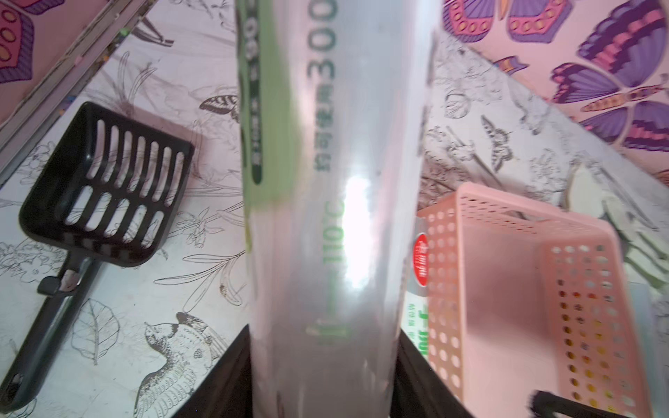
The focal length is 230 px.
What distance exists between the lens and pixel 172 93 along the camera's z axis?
0.263 meters

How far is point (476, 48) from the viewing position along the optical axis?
45.0 centimetres

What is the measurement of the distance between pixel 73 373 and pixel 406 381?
270mm

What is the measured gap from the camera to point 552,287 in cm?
34.7

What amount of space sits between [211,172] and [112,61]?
0.512 feet

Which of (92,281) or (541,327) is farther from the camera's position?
(541,327)

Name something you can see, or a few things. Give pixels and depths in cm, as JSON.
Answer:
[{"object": "black slotted scoop", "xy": [105, 195], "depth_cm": 22.4}]

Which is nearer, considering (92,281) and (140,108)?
(92,281)

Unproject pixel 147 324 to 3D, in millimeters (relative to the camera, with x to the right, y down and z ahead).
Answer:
(-159, 101, 211)

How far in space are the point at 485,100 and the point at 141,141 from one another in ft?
1.691

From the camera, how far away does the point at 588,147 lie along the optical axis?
0.478 metres

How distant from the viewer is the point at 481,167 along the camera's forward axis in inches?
14.74

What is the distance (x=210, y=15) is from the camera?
0.298 metres

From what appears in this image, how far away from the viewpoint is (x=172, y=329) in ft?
0.705

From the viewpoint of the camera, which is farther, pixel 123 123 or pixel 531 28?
pixel 531 28

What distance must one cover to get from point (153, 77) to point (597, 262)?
1.942 ft

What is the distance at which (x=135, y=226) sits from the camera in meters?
0.225

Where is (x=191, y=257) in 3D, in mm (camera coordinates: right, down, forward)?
(-132, 49, 232)
